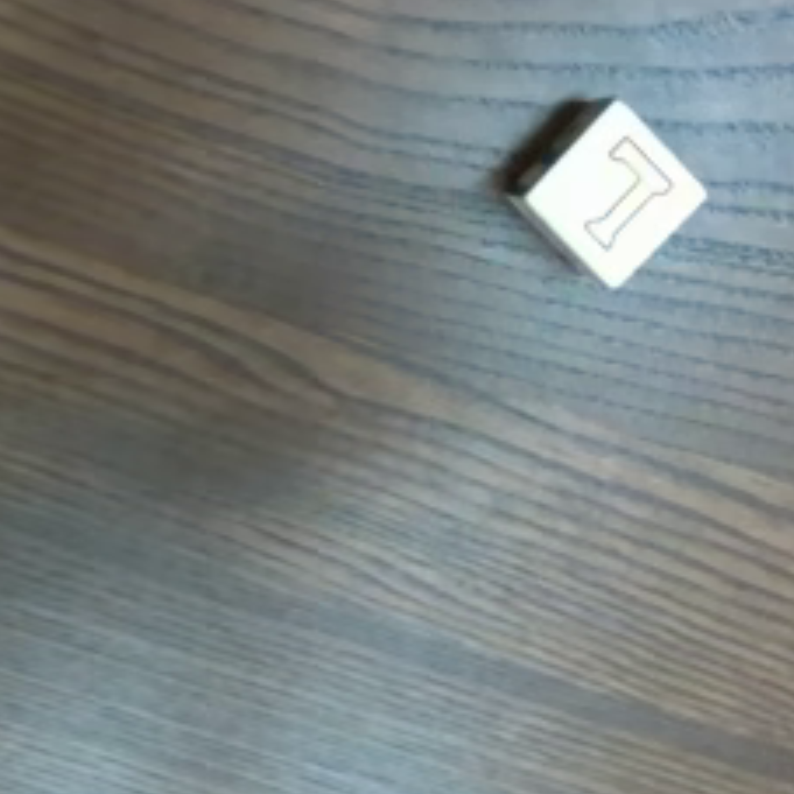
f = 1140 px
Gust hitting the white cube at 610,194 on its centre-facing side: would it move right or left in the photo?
Right.

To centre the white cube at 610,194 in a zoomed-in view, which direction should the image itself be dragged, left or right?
Left.

